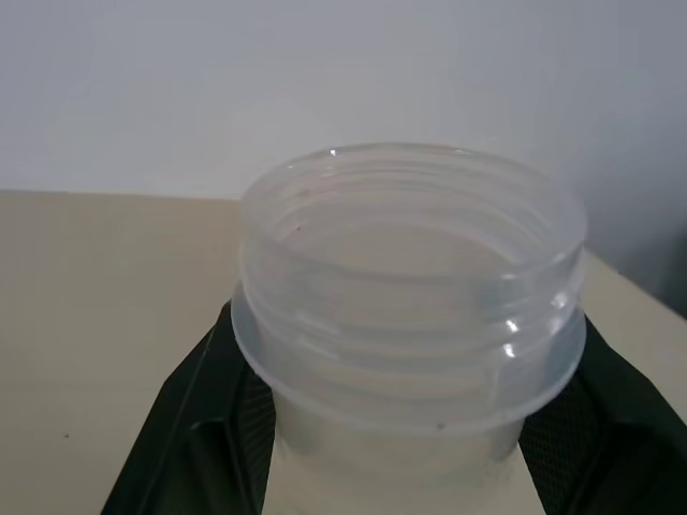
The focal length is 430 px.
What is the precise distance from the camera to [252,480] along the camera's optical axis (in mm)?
69

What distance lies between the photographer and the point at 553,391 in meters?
0.068

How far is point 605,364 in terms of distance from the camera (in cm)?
6.8

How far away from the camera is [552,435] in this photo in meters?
0.071

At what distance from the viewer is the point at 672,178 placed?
2.697 ft

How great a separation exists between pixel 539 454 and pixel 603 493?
0.45 inches

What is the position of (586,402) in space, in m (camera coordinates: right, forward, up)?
(0.038, 0.065, -0.022)

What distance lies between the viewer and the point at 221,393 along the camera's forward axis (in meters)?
0.062

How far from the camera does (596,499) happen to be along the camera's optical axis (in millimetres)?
65

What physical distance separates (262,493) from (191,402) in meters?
0.025

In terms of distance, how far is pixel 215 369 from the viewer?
0.215 feet

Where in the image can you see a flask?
(413, 291)

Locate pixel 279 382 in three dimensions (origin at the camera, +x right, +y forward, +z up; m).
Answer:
(-0.009, 0.069, -0.020)
